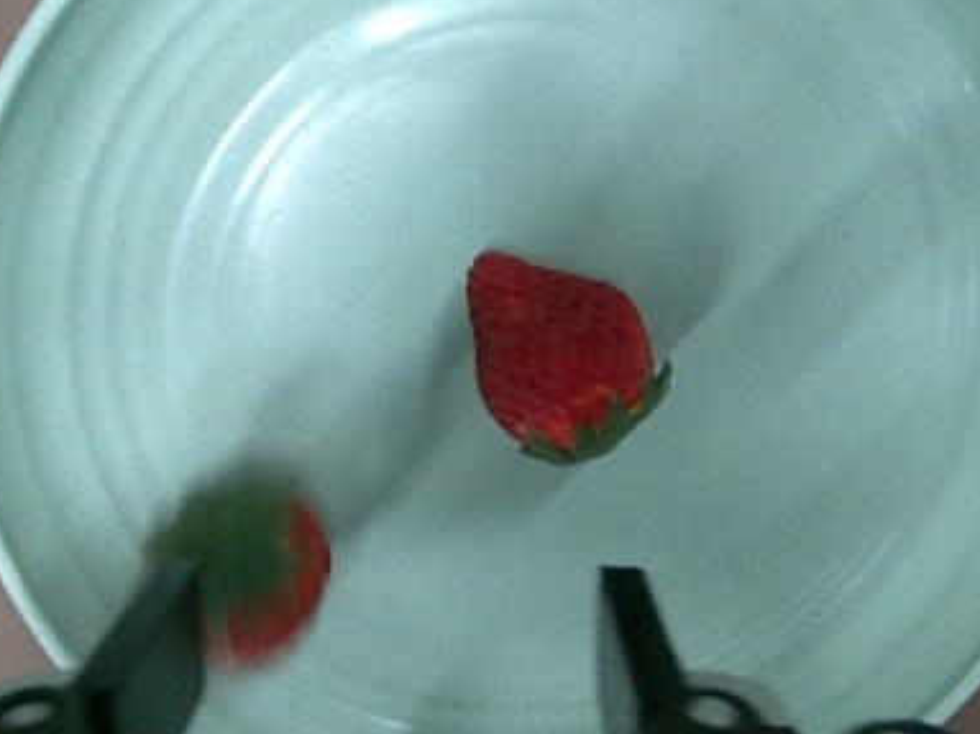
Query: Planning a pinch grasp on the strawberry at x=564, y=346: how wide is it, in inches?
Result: About 1.2 inches
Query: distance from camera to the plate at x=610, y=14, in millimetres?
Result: About 172 millimetres
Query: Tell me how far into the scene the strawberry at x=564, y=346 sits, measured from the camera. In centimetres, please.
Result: About 16.5 centimetres
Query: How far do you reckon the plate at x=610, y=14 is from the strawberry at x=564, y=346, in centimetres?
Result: About 5.8 centimetres
